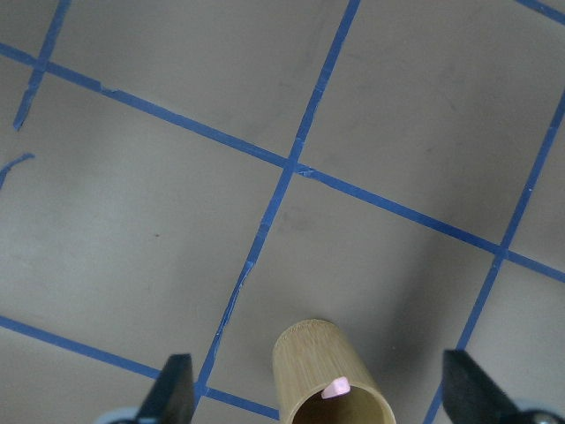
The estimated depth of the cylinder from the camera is 13.2in.
